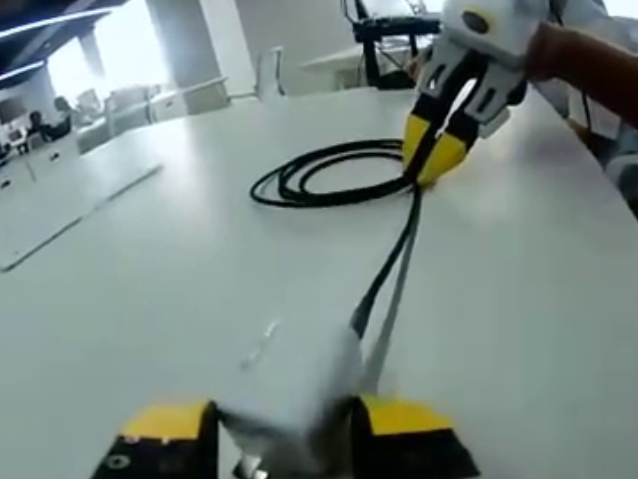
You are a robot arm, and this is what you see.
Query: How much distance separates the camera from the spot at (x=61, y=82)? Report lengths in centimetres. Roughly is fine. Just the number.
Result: 530
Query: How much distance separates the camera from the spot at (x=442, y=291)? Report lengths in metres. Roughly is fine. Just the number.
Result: 0.19
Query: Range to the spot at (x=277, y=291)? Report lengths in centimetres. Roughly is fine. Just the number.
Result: 22
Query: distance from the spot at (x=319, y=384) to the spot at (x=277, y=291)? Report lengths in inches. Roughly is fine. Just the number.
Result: 5
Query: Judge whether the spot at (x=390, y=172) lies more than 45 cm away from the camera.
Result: no
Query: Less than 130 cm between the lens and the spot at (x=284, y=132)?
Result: yes
